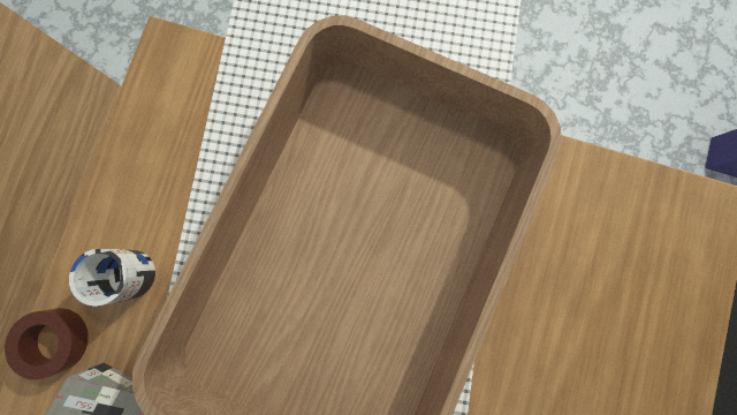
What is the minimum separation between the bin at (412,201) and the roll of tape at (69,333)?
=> Approx. 76 millimeters
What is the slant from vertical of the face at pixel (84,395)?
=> Approx. 62°
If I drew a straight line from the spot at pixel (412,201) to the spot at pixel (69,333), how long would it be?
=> Approx. 298 millimeters
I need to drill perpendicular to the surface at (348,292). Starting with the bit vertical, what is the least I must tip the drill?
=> Approx. 0°
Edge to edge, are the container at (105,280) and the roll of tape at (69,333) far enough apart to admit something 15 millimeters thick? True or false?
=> True
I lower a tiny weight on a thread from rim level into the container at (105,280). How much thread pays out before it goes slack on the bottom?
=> Approx. 40 millimeters
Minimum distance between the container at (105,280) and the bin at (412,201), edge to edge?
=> Approx. 42 millimeters
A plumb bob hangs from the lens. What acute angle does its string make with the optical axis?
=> Approx. 7°
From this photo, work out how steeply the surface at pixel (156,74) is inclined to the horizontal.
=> Approx. 0°
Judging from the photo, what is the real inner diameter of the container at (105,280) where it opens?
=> Approx. 35 millimeters
